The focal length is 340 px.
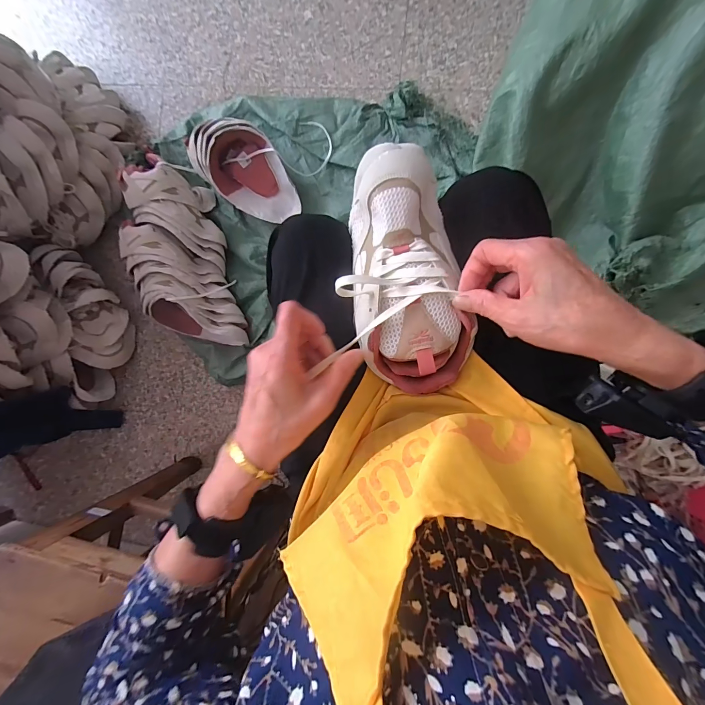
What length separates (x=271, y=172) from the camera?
795 millimetres

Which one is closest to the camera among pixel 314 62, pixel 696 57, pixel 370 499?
pixel 370 499

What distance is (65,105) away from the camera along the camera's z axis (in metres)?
0.82

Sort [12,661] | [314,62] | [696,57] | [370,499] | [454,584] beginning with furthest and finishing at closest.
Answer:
1. [314,62]
2. [696,57]
3. [12,661]
4. [370,499]
5. [454,584]

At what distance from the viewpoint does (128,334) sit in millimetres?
885

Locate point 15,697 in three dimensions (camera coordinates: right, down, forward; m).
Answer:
(-0.375, 0.384, 0.374)

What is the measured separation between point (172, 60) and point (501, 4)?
0.85 m

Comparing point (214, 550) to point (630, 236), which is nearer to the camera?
point (214, 550)

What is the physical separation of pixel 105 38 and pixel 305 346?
1.26m

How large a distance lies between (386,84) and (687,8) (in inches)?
21.34

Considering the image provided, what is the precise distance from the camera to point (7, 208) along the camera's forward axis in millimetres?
699

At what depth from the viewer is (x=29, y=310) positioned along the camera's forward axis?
70.8 cm

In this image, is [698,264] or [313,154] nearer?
[698,264]

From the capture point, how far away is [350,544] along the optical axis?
0.789 feet

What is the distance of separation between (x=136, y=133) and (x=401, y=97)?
730 mm

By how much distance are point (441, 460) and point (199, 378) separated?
0.80m

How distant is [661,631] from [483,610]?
91 millimetres

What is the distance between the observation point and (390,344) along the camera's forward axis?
32.1cm

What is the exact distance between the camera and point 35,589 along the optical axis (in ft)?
1.46

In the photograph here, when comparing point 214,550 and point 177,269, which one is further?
point 177,269

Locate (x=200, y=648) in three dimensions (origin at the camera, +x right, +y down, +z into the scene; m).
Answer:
(-0.127, 0.248, 0.281)

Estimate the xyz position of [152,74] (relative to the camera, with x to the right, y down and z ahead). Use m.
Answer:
(-0.551, -0.764, 0.925)

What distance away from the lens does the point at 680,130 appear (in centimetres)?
54.4
